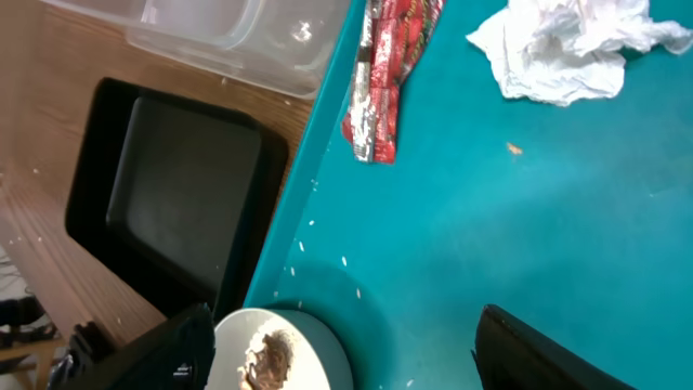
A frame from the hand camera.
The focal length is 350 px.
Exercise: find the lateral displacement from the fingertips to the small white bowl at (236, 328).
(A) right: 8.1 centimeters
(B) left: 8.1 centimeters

B

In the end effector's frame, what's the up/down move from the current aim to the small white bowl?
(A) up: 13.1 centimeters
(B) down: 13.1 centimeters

B

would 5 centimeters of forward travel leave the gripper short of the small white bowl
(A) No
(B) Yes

B

